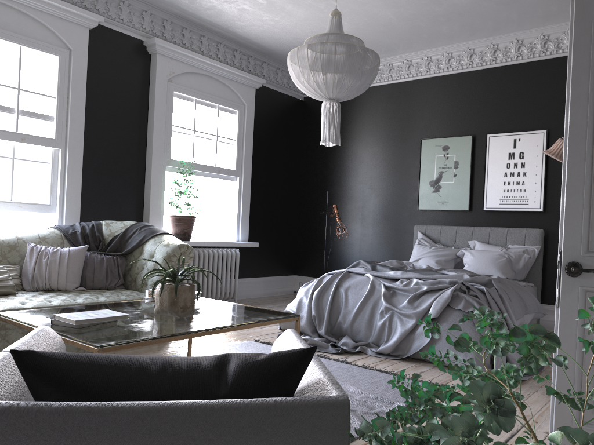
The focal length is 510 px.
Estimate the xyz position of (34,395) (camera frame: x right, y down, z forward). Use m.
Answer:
(-0.50, 0.31, 0.99)

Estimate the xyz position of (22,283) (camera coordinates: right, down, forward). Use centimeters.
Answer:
(-250, 46, 469)

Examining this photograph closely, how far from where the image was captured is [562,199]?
8.64 feet

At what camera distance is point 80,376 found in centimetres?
100

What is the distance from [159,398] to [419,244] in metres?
6.49

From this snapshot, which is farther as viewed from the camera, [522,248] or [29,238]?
[522,248]

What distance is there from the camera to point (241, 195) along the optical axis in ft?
26.0

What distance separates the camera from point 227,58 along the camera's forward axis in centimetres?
766

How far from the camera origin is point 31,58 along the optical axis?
5.43 m

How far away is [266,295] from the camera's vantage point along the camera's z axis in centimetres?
857

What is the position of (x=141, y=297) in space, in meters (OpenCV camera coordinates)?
(-1.45, 0.61, 4.81)

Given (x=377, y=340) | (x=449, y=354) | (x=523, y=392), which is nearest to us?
(x=449, y=354)

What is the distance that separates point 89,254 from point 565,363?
4.80m

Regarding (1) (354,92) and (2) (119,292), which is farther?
(2) (119,292)

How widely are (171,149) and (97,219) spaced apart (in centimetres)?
140

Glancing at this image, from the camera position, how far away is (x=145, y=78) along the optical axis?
6.63m

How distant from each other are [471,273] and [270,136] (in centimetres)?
405

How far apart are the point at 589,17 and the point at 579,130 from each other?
56 cm

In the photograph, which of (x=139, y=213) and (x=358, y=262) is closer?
(x=358, y=262)

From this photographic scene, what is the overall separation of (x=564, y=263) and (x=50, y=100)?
5.29 metres

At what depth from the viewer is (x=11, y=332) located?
3.89m

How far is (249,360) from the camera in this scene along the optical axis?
1.11 m

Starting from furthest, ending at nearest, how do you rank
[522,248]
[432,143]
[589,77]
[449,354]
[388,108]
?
[388,108], [432,143], [522,248], [589,77], [449,354]
